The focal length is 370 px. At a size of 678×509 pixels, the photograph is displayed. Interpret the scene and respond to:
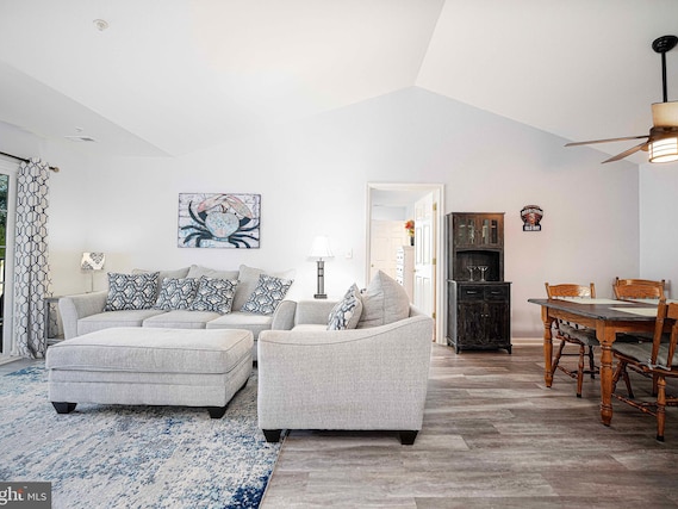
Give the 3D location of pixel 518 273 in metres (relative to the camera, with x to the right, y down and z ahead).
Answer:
(2.36, 0.25, 4.75)

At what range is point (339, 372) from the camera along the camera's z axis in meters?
2.09

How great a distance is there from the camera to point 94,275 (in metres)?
4.87

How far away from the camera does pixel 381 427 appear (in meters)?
2.09

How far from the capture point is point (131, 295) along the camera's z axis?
4.13 metres

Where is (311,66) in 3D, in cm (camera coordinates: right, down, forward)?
(-27, -187, 367)

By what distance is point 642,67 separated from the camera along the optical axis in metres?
3.24

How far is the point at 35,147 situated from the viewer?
4260 mm

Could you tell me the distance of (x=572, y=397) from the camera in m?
2.83

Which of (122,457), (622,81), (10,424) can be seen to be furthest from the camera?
(622,81)

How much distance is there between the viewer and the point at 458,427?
2340mm

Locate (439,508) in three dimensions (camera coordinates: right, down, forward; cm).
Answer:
(43, 109, 157)

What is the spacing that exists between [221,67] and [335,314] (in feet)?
7.92

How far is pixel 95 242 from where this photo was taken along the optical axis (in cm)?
485

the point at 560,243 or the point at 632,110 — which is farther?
the point at 560,243

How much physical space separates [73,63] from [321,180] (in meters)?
2.73

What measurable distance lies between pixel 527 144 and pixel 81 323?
554cm

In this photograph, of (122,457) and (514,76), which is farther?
(514,76)

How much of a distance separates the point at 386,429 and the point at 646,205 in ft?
15.5

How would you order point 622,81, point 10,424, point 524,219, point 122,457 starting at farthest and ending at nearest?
point 524,219, point 622,81, point 10,424, point 122,457

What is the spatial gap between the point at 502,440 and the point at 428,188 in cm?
333

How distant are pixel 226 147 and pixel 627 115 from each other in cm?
469

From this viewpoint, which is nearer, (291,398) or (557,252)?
(291,398)
